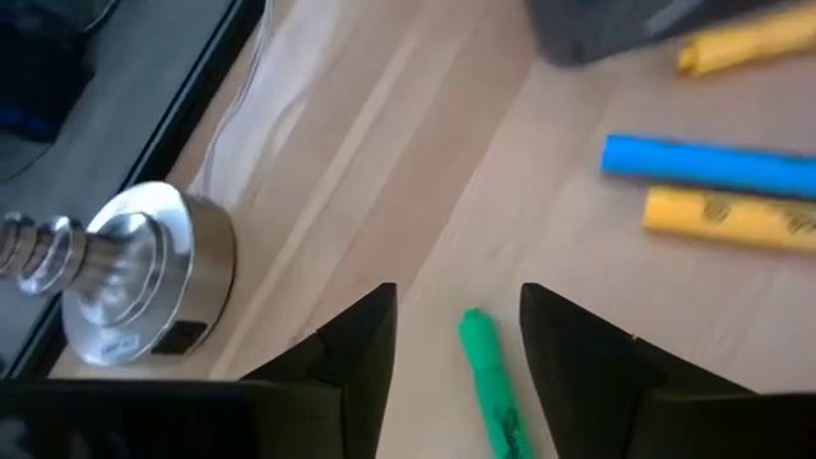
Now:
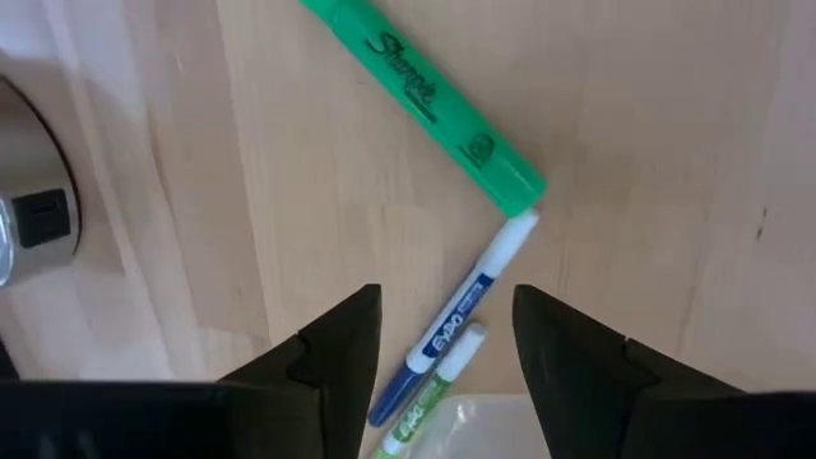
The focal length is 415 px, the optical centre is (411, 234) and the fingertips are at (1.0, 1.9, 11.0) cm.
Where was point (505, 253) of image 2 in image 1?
out of view
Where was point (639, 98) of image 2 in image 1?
out of view
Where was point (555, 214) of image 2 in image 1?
out of view
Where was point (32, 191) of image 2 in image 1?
[190, 319]
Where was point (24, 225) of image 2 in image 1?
[168, 338]
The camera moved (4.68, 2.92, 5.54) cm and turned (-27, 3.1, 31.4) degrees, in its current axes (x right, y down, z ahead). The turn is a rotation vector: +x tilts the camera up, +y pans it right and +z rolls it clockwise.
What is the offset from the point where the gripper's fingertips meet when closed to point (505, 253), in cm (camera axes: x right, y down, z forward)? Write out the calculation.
Same point in image 1: out of view, so can't triangulate
Depth by eye ~ 15.7 cm
Right of the camera = (x - centre x) * depth / focal length = (505 - 411) * 15.7 / 415 = 3.6 cm
Down from the camera = (y - centre y) * depth / focal length = (253 - 234) * 15.7 / 415 = 0.7 cm
Offset = (right, down, depth) - fingertips = (3.6, 0.7, 15.7) - (1.0, 1.9, 11.0) = (2.6, -1.2, 4.7) cm
Is that point where the fingertips would close? no
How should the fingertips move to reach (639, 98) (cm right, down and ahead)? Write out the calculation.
Same point in image 1: out of view, so can't triangulate
Depth by eye ~ 13.5 cm
Right of the camera = (x - centre x) * depth / focal length = (639 - 411) * 13.5 / 415 = 7.4 cm
Down from the camera = (y - centre y) * depth / focal length = (98 - 234) * 13.5 / 415 = -4.4 cm
Offset = (right, down, depth) - fingertips = (7.4, -4.4, 13.5) - (1.0, 1.9, 11.0) = (6.4, -6.3, 2.5) cm
Is that point where the fingertips would close? no
